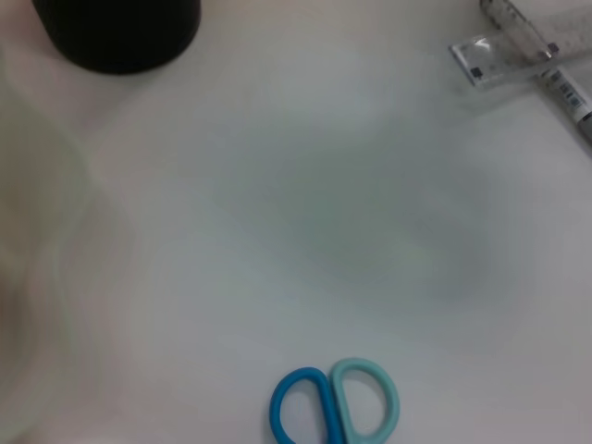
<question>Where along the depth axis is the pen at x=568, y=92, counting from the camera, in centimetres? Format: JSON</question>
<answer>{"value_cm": 29.0}</answer>
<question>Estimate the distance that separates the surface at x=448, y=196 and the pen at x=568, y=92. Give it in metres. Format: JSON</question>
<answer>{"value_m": 0.087}</answer>
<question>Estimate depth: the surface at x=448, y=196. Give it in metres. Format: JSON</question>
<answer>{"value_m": 0.272}</answer>
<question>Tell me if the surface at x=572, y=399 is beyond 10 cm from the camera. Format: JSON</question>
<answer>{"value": true}</answer>
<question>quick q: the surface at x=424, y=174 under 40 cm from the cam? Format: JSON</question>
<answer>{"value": true}</answer>
